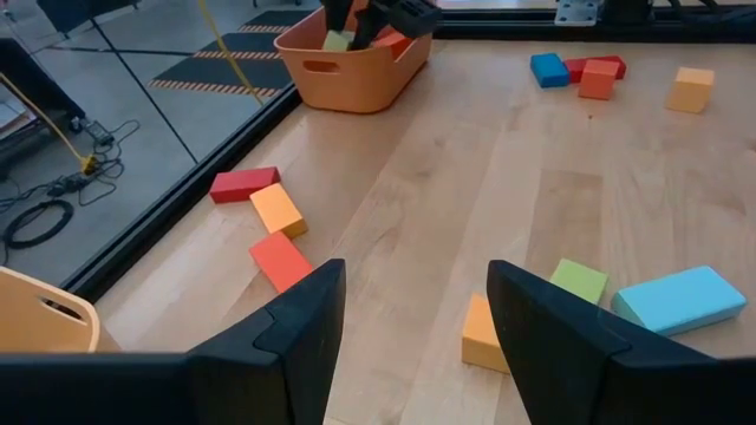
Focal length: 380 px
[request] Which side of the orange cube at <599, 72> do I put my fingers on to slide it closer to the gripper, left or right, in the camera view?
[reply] right
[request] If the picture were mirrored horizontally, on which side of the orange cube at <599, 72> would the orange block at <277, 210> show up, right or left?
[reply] right
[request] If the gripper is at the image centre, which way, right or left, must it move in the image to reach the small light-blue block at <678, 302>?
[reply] right
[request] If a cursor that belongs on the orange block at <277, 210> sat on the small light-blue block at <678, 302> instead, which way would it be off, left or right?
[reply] right
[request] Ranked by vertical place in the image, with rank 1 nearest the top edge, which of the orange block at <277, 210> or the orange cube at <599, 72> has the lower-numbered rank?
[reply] the orange cube
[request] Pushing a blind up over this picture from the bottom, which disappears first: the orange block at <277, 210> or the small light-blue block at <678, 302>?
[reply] the small light-blue block
